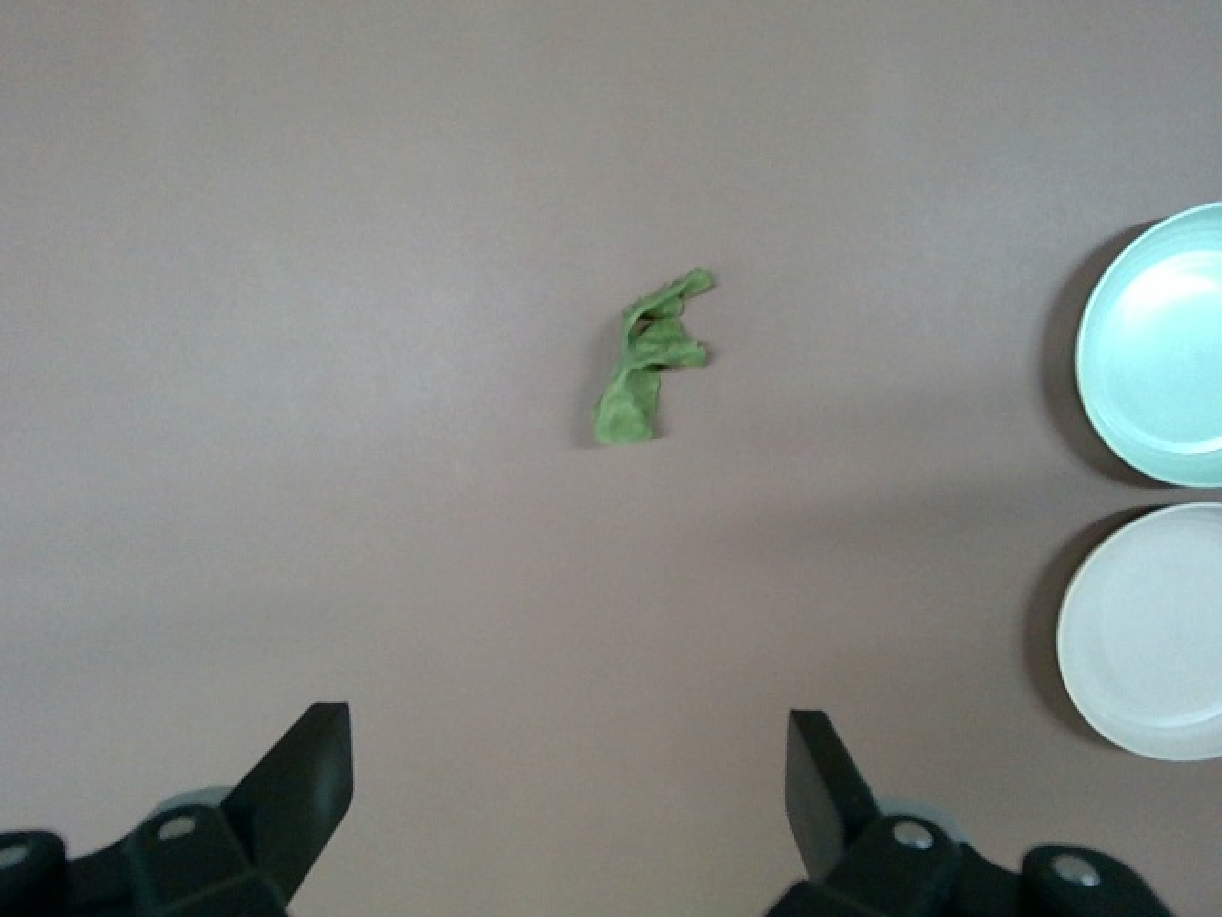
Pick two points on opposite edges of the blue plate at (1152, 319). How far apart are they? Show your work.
Physical span: about 17.2 cm
Opposite edges: (1148, 230), (1148, 474)
Span in the image = 474 - 230 = 244 px
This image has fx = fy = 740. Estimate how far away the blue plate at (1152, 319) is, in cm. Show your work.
Depth = focal length * physical span / span in the image = 740 * 17.2 / 244 = 52.2 cm
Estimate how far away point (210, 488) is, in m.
0.569
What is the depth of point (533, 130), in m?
0.529
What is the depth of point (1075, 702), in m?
0.554
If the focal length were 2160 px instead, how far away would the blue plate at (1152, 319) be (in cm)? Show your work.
Depth = focal length * physical span / span in the image = 2160 * 17.2 / 244 = 152.3 cm
